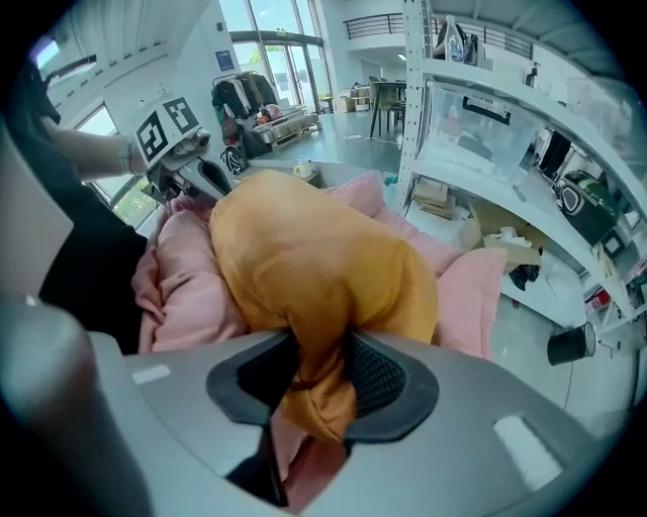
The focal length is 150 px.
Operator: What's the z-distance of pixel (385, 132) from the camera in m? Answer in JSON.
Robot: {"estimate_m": 1.85}
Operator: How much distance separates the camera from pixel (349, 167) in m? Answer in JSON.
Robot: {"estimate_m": 1.34}
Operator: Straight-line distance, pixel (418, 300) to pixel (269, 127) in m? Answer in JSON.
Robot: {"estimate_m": 2.89}
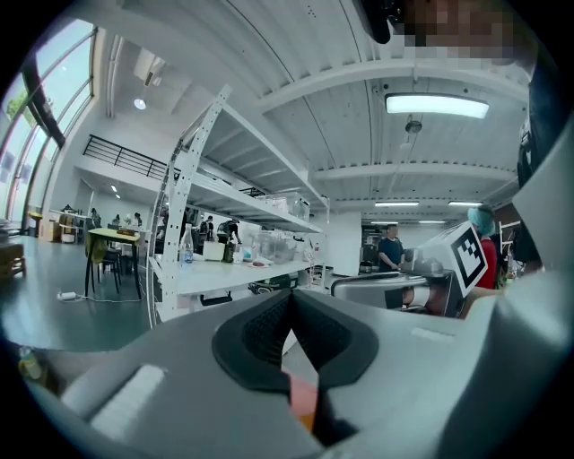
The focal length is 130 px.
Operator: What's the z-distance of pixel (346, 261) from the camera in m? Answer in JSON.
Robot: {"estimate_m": 5.09}
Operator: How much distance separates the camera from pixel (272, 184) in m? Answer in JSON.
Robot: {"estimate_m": 1.48}
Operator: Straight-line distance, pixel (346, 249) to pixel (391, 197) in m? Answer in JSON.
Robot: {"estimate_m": 2.60}
